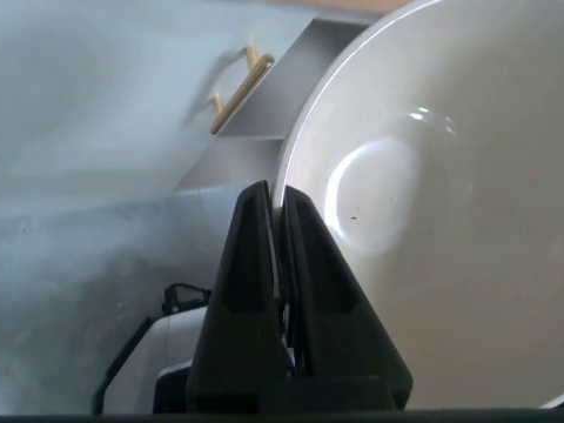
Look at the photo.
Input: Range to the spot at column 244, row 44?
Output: 318 mm or so.
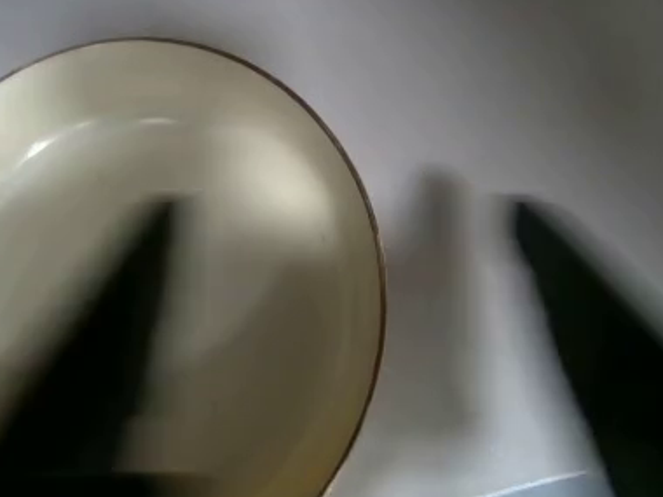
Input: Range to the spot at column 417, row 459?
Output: 166 mm or so.
